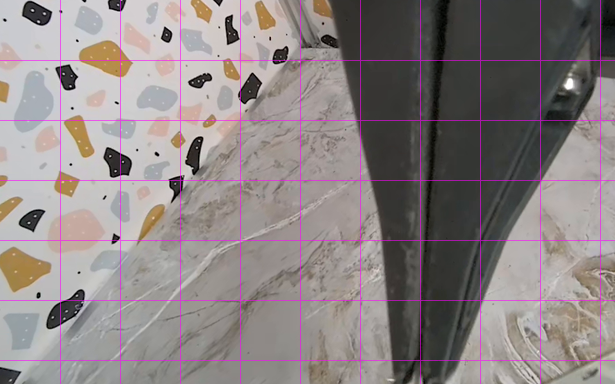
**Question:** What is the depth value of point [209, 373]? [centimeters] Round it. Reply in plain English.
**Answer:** Roughly 52 cm.

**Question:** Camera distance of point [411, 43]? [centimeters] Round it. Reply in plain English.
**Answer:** It's 8 cm away.

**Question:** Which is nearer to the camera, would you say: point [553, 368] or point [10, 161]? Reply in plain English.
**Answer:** Should be point [553, 368].

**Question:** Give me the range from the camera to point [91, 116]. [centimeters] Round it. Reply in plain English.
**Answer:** About 67 cm.

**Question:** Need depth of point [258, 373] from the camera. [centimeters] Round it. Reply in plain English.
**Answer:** Looks like 50 cm.

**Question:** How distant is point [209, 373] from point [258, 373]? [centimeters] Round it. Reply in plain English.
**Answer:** I'd say 6 cm.

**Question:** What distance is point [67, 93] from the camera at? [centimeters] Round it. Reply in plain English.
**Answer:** Around 65 cm.

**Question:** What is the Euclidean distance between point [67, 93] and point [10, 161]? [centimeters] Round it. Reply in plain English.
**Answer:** The distance is about 9 cm.

